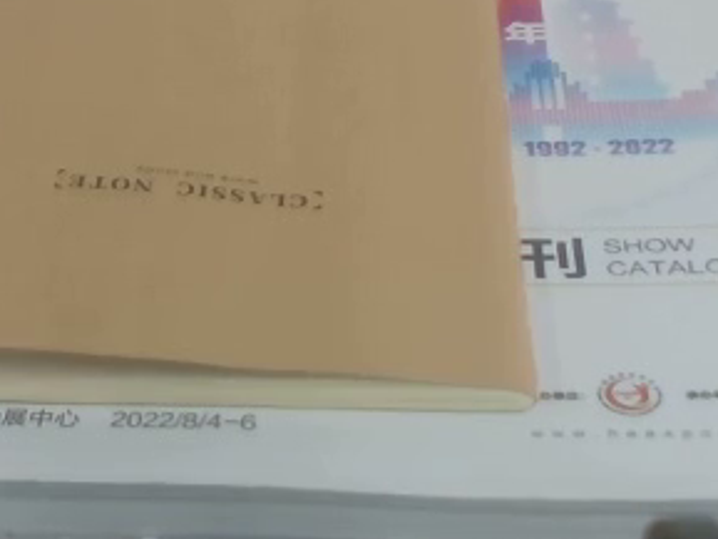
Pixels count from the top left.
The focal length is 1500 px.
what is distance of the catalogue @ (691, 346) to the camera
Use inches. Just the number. 12.2
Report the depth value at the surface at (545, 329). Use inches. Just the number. 12.3
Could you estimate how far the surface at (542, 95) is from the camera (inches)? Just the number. 15.0
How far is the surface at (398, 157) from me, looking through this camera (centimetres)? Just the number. 34.3
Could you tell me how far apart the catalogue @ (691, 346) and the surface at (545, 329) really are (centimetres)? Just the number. 2.8
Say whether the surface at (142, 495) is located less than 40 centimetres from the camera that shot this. yes
